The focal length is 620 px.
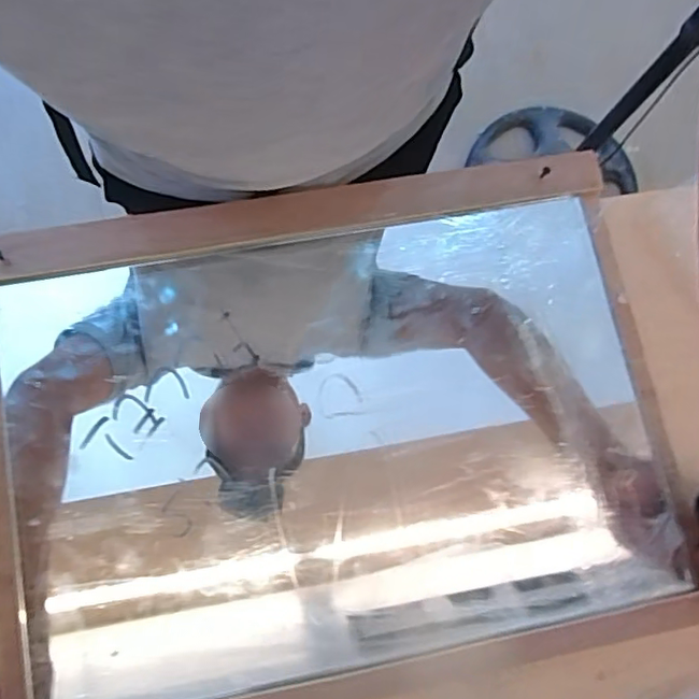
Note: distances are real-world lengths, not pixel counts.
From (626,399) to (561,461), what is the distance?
76 millimetres

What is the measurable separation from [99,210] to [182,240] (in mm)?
923

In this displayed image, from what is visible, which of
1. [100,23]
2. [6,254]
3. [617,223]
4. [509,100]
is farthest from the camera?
[509,100]

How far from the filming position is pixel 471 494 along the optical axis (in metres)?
0.49

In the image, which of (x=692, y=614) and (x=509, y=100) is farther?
(x=509, y=100)

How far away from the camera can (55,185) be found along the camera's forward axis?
1.30 metres

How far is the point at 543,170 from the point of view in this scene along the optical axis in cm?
55.4

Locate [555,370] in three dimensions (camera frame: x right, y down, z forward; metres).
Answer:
(0.168, 0.018, 0.526)

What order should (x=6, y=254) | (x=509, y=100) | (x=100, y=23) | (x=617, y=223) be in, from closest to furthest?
(x=100, y=23), (x=6, y=254), (x=617, y=223), (x=509, y=100)

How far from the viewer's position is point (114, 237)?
504mm

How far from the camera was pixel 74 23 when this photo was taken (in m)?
0.26

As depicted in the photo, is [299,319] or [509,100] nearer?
[299,319]

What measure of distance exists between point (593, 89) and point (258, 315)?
1254 millimetres

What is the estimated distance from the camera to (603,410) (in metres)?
0.52

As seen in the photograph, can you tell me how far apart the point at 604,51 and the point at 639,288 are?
1.09 meters

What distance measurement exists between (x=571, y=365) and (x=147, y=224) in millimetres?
370

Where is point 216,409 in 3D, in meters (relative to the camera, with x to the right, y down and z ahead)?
(-0.107, 0.047, 0.486)

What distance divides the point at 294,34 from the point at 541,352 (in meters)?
0.34

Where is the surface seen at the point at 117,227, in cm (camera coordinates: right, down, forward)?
(-19.3, -10.1, 50.6)

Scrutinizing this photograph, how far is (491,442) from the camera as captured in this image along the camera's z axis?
0.51 meters

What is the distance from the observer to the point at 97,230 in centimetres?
50.3

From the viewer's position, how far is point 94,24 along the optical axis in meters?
0.26

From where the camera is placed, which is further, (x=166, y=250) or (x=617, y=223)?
(x=617, y=223)
